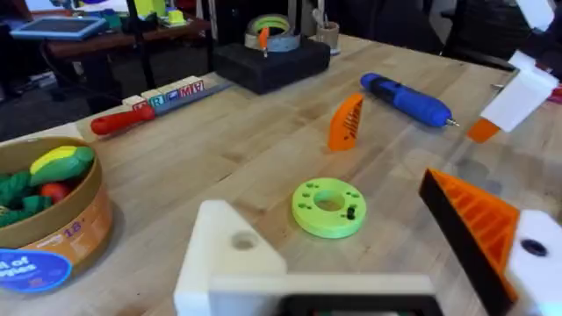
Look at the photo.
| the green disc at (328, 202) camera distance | 0.41 meters |
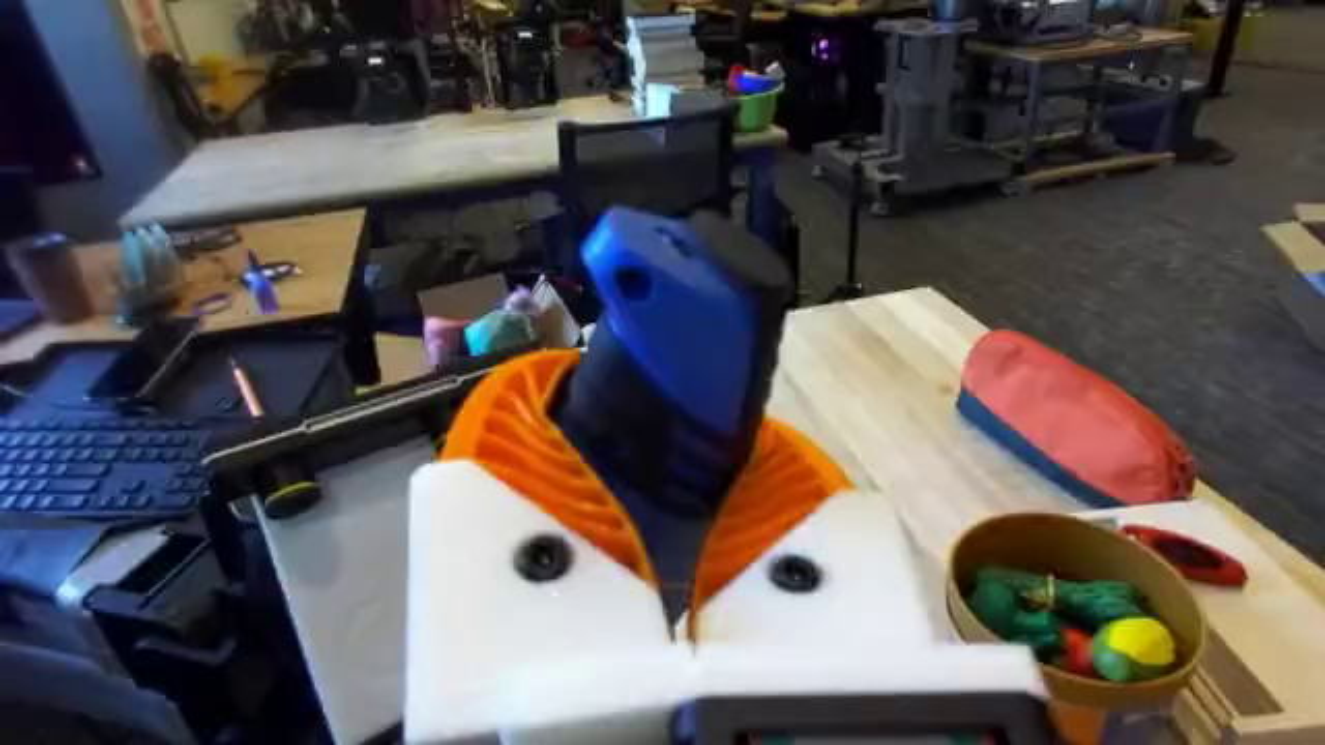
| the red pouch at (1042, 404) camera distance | 0.69 meters |
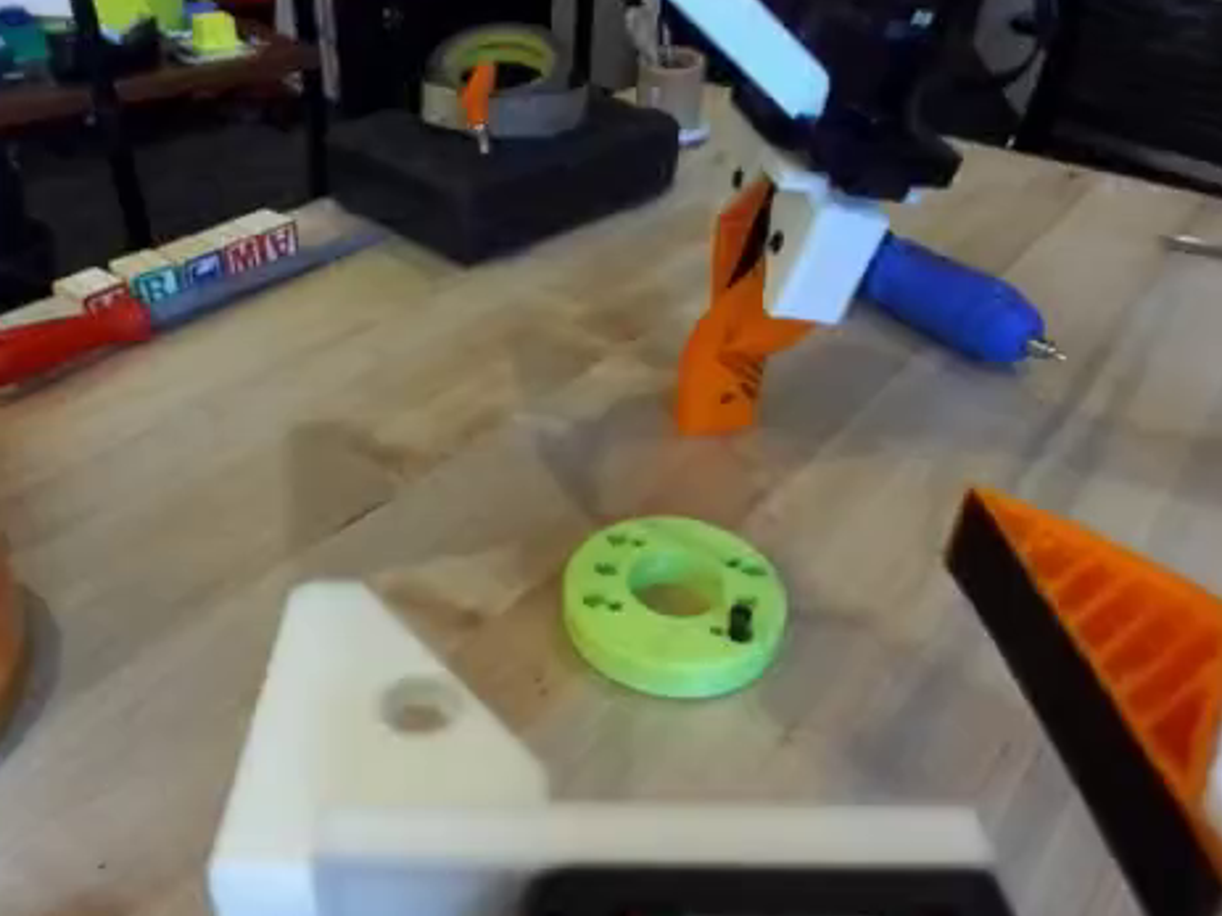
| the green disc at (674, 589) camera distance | 0.41 meters |
